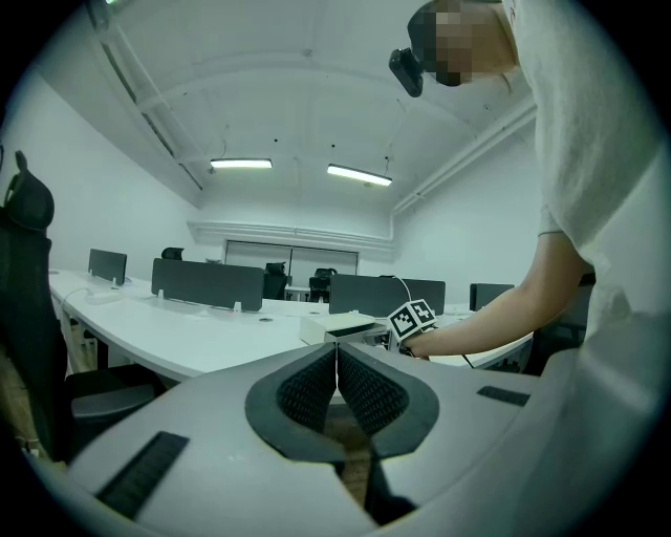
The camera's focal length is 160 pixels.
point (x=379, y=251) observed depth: 4220 millimetres
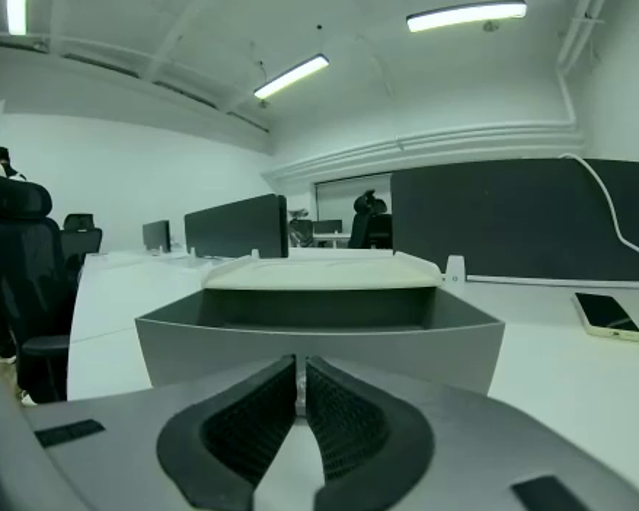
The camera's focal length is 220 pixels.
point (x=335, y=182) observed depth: 4119 millimetres
